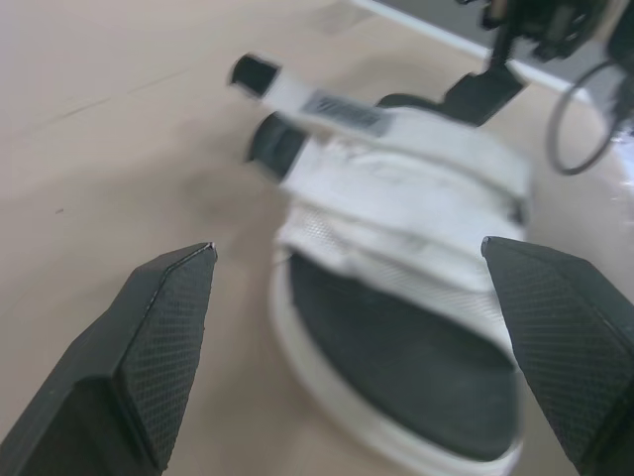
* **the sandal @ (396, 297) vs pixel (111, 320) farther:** the sandal @ (396, 297)
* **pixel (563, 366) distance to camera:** 6.9 cm
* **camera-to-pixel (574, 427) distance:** 6.7 cm
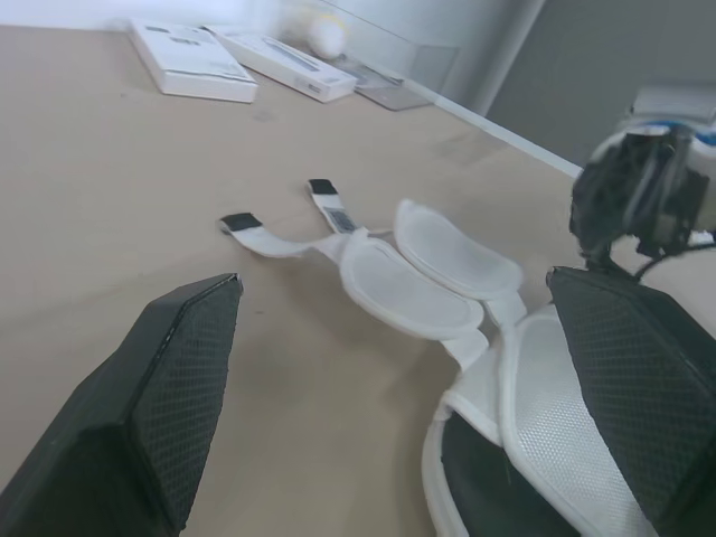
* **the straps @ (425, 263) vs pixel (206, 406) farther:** the straps @ (425, 263)
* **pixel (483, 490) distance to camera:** 17.3 cm
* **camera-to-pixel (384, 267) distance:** 24.0 cm
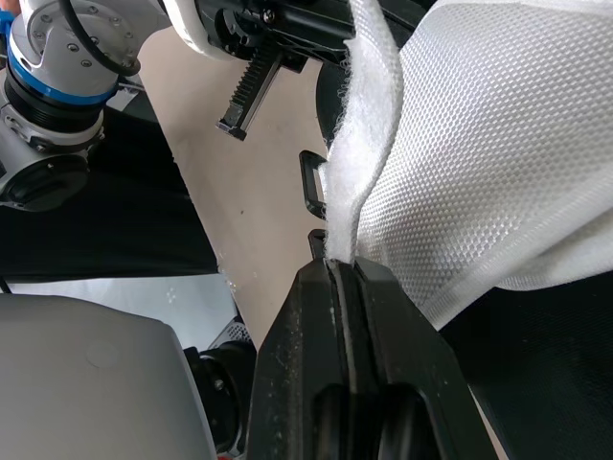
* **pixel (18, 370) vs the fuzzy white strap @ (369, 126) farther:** pixel (18, 370)
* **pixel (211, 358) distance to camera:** 34.4 cm
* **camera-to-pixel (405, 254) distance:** 10.6 cm
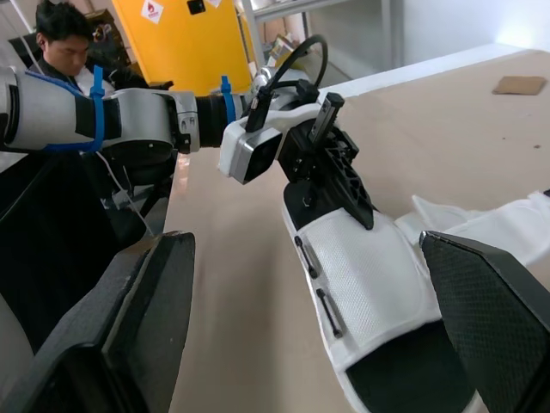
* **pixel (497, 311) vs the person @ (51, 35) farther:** the person @ (51, 35)
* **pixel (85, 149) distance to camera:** 31.9 cm
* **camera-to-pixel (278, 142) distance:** 27.5 cm
